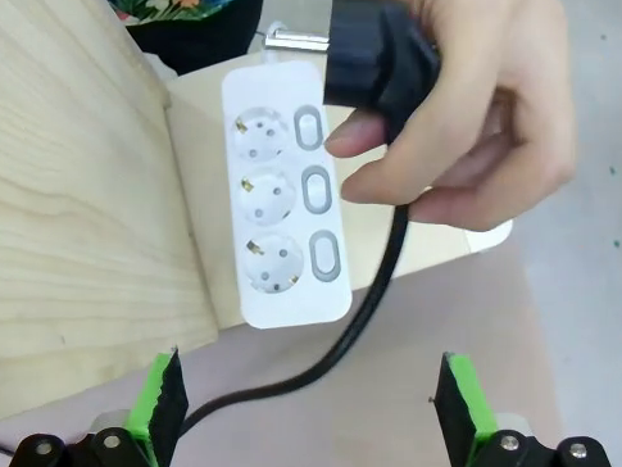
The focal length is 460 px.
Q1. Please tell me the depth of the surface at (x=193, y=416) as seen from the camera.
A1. about 35.6 cm

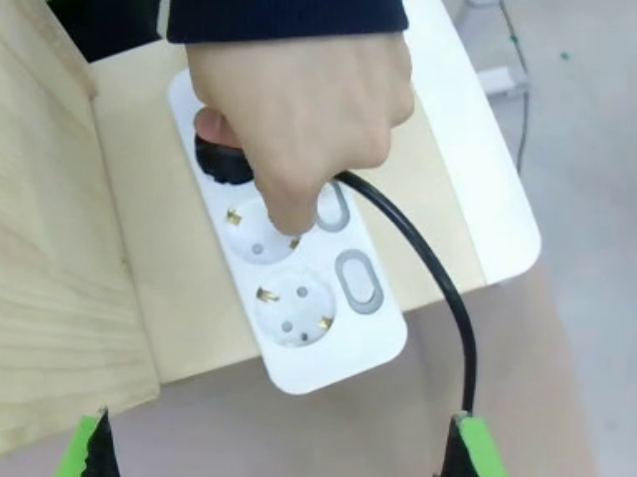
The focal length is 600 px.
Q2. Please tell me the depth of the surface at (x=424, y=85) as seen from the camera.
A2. about 35.1 cm

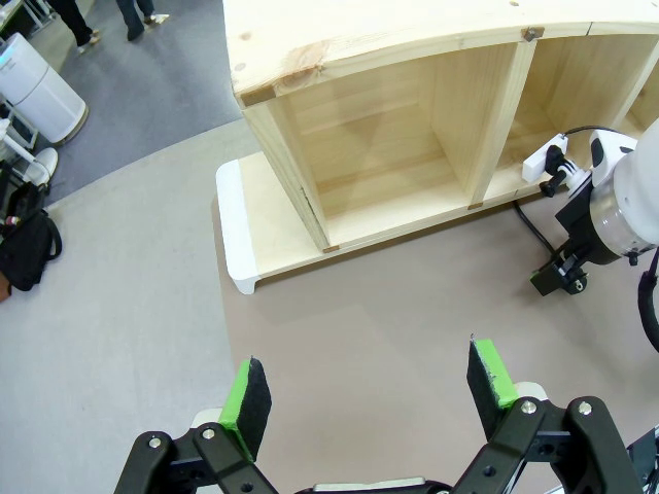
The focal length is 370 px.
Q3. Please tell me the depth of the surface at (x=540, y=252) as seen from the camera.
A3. about 47.2 cm

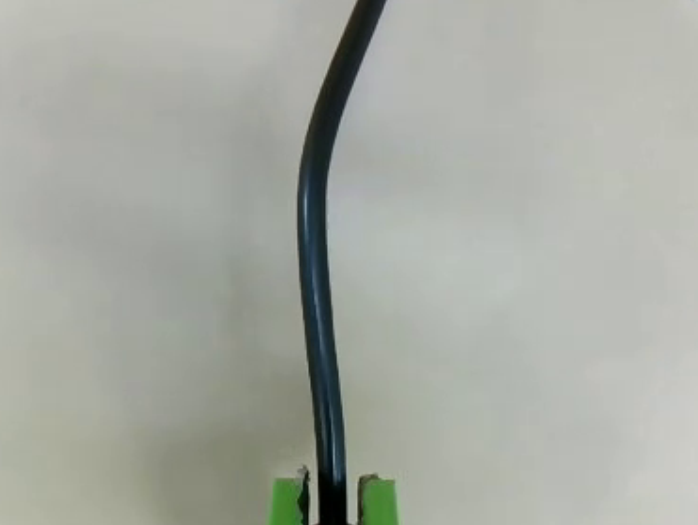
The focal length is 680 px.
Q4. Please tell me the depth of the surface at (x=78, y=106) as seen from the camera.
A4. about 19.6 cm

